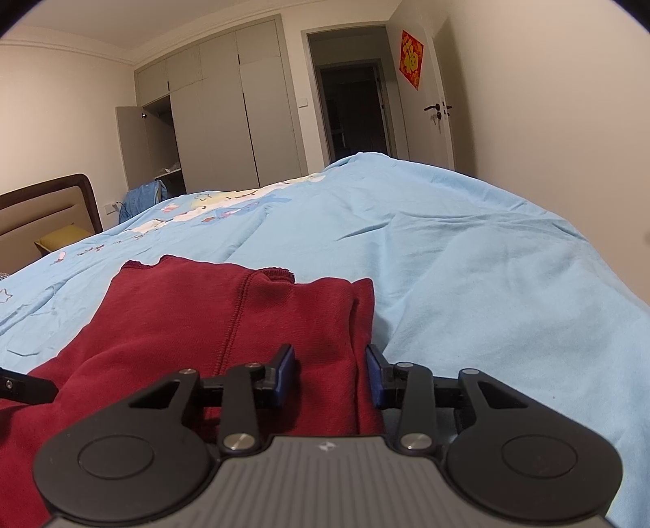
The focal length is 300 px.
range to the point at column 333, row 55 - 3.02 m
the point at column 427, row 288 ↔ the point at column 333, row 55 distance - 4.02 m
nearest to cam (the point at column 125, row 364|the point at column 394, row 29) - The point at column 125, row 364
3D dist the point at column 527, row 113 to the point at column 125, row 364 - 1.95 m
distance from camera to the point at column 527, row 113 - 1.24 m
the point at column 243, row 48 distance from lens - 2.25 m
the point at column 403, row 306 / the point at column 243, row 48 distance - 3.24 m
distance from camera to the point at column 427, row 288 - 0.20 m
